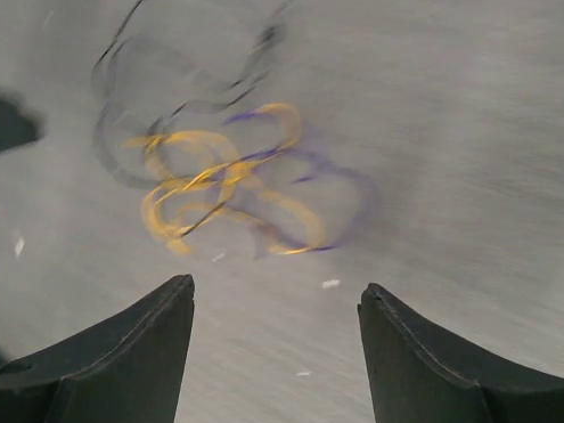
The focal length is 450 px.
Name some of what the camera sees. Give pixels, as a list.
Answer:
- orange cable (213, 185)

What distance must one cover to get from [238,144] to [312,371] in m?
0.153

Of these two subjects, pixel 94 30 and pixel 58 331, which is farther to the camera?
pixel 58 331

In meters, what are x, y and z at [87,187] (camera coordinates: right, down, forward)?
(-0.151, -0.018, 0.345)

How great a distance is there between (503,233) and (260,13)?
0.641 ft

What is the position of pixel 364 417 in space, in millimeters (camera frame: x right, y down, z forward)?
(50, 125, 263)

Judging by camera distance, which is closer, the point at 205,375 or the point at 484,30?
the point at 484,30

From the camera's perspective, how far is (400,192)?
0.254 m

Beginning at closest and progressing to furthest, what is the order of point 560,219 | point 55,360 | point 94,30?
point 55,360 → point 560,219 → point 94,30

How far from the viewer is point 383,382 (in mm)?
111

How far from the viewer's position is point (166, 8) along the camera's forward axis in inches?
12.34

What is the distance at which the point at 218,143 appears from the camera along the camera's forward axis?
0.983ft

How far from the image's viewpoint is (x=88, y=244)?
346mm

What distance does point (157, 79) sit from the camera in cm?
31.7

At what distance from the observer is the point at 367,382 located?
262 millimetres

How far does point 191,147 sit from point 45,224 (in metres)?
0.154

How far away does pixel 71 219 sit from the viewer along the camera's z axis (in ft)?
1.157

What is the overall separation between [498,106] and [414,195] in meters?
0.062
